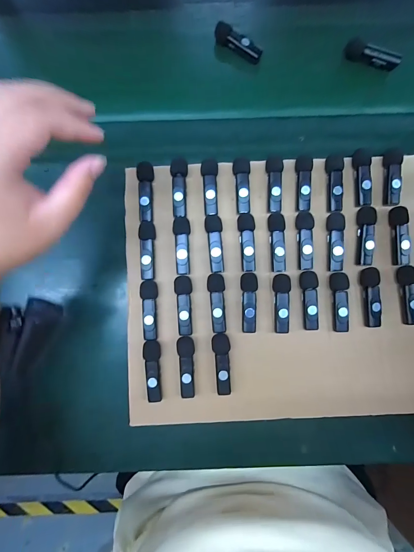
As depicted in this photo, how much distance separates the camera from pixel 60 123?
0.165m

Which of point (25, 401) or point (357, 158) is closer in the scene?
point (25, 401)

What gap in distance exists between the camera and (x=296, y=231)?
0.315 m

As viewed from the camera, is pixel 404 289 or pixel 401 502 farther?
pixel 401 502

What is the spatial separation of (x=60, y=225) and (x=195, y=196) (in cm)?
17.2

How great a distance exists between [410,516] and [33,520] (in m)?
1.124

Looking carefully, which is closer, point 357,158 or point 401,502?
point 357,158

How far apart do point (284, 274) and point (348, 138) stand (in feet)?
0.581

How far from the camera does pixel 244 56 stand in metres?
0.345

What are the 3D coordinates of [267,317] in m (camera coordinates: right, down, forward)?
(0.069, 0.048, 0.315)

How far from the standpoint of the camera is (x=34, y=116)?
157 mm

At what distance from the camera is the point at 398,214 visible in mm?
310

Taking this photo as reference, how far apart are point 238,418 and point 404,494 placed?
1.942ft

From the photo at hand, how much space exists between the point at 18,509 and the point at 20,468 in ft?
3.316

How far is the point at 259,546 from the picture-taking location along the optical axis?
205 mm

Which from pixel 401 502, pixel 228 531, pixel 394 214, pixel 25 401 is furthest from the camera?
pixel 401 502

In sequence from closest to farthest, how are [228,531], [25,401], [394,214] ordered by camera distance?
1. [228,531]
2. [25,401]
3. [394,214]

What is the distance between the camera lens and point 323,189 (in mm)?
322

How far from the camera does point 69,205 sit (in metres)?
0.180

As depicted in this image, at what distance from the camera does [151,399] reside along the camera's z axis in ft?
0.981

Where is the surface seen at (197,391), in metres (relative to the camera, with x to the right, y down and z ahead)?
(-0.011, 0.127, 0.304)

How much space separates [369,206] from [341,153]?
0.068m

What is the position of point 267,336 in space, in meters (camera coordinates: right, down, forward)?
(0.069, 0.069, 0.312)
